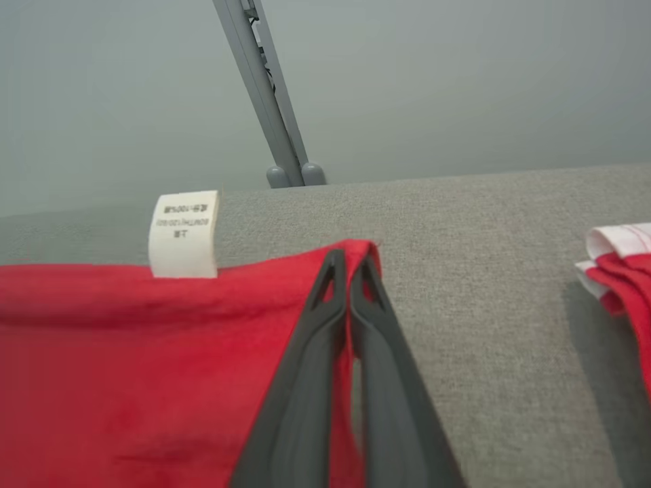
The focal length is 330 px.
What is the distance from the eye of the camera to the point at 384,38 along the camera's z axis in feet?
1.44

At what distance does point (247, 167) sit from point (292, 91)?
0.18 m

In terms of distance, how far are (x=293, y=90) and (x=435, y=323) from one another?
0.47 m

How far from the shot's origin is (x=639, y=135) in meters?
0.43

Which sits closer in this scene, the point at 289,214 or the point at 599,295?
the point at 599,295

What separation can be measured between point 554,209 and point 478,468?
175mm

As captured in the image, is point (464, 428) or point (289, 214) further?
point (289, 214)

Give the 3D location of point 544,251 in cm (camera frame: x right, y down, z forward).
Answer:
(12.7, 0.5, 18.3)

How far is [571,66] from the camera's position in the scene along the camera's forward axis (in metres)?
0.40

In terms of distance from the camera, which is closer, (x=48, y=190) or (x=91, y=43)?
(x=91, y=43)

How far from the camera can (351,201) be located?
0.28 meters

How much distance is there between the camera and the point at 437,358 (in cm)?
14.9

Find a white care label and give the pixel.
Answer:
(183, 233)

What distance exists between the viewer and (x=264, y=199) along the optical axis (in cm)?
31.0

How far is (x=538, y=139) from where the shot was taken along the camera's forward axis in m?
0.47

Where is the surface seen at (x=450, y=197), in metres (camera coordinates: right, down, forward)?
(0.098, -0.037, 0.254)

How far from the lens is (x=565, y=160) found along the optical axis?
48.4 cm

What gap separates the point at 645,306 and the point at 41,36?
0.81 metres
